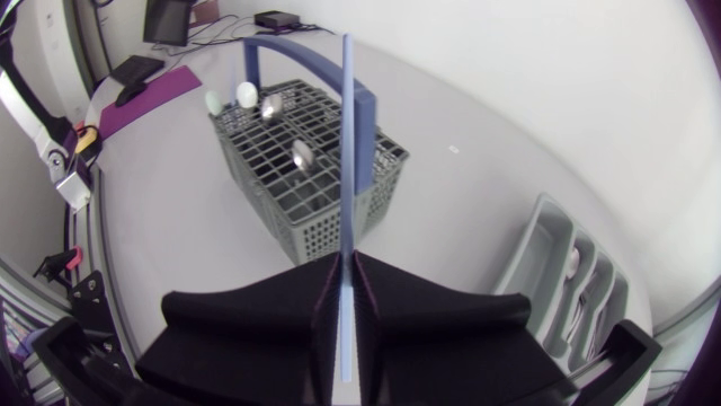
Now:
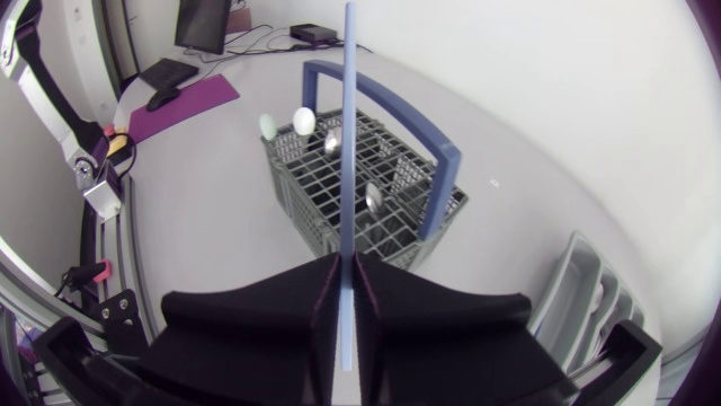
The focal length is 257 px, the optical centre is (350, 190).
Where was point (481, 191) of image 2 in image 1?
[436, 155]
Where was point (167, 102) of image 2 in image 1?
[134, 96]
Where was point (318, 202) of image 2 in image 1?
[253, 165]
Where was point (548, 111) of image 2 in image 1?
[510, 79]
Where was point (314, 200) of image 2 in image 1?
[251, 163]
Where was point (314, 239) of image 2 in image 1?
[256, 202]
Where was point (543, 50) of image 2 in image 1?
[502, 19]
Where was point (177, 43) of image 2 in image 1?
[145, 39]
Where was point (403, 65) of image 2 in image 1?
[364, 44]
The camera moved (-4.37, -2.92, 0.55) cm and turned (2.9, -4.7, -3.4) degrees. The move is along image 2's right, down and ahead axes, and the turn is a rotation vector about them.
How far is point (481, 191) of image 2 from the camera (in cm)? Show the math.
Match in image 1: (436, 155)
Lens distortion: too large to triangulate
Depth by eye ≈ 43.5 cm
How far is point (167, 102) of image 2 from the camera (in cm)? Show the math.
Match in image 1: (134, 96)
Lens distortion: too large to triangulate
Depth by eye ≈ 60.1 cm
